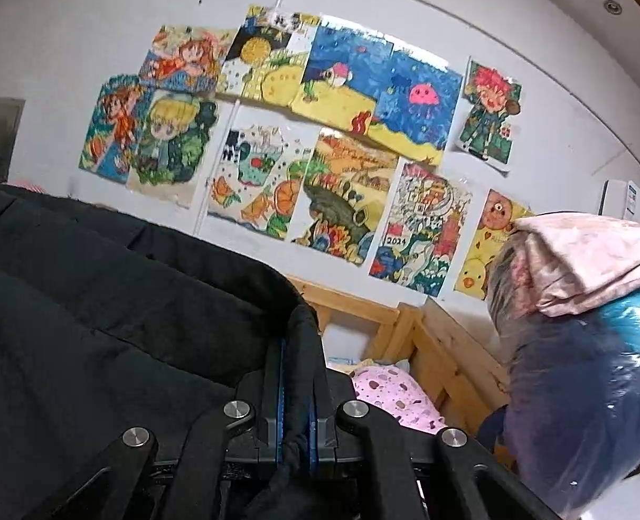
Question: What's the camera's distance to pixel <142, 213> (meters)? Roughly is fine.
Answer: 0.94 meters.

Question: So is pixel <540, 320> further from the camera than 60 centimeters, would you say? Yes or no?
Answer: No.

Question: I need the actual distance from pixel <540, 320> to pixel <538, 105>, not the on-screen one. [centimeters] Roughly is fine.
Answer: 99 centimeters.

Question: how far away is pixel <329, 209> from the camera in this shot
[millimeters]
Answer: 958 millimeters.

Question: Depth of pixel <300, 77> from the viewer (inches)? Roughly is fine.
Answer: 34 inches.

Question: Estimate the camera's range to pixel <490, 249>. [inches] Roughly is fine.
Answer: 39 inches.

